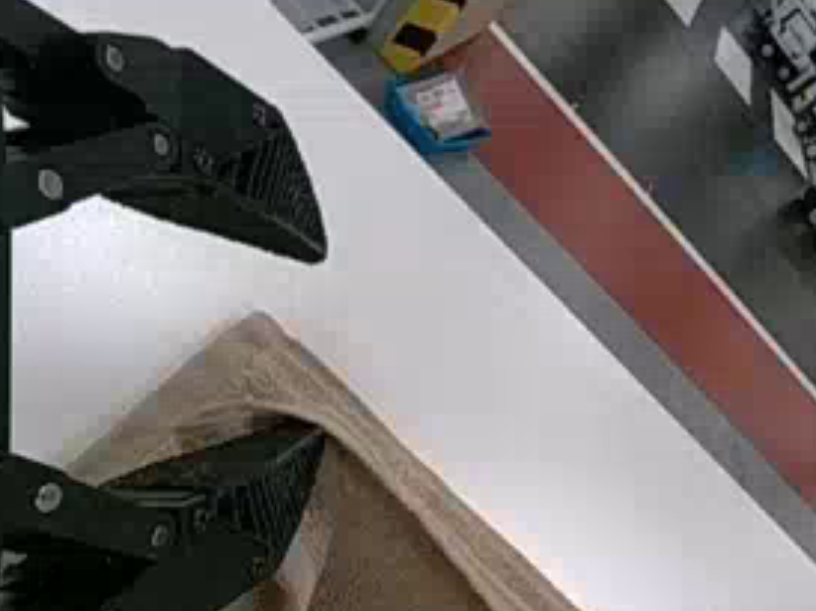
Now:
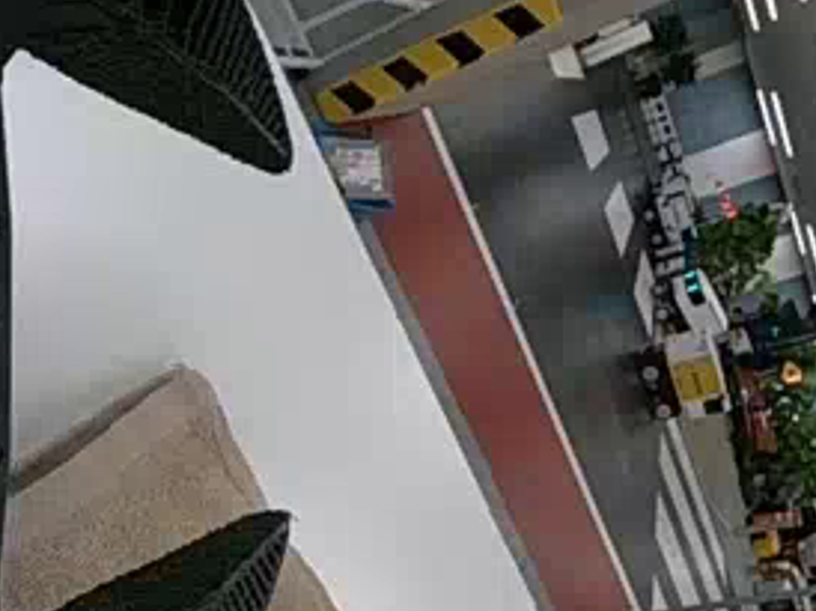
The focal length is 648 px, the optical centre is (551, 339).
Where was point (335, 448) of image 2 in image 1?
[413, 348]
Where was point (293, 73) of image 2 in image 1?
[350, 37]
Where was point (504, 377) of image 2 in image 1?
[660, 266]
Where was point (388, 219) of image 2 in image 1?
[489, 147]
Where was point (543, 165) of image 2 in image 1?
[634, 39]
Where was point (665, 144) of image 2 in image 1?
out of view
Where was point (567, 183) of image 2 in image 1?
[666, 48]
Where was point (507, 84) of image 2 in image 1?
out of view
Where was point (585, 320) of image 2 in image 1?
[728, 183]
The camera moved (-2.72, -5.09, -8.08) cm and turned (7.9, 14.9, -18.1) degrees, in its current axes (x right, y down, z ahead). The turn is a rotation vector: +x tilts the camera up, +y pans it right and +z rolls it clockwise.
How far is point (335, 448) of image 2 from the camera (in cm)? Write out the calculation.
Match in image 1: (413, 348)
Lens distortion: small
Corrected for the turn = (413, 348) rotated by (-7.9, -14.9, 18.1) degrees = (213, 366)
Parallax in x = 213 − 335 = -122 px
Pixels from centre = 213 − 551 = -338 px
Depth = (focal length × move right − pixels from centre × move ahead) ÷ parallax = (648 × (-2.72) − (-338) × (-8.08)) ÷ (-122) = (-1762.56 − 2731.04) ÷ (-122) = -4493.6 ÷ (-122) = 36.8 cm
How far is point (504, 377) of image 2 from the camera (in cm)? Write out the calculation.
Match in image 1: (660, 266)
Lens distortion: small
Corrected for the turn = (660, 266) rotated by (-7.9, -14.9, 18.1) degrees = (496, 366)
Parallax in y = 366 − 377 = -11 px
Pixels from centre = 366 − 339 = 27 px
Depth = (focal length × move down − pixels from centre × move ahead) ÷ parallax = (648 × (-5.09) − 27 × (-8.08)) ÷ (-11) = (-3298.32 − (-218.16)) ÷ (-11) = -3080.16 ÷ (-11) = 280.0 cm
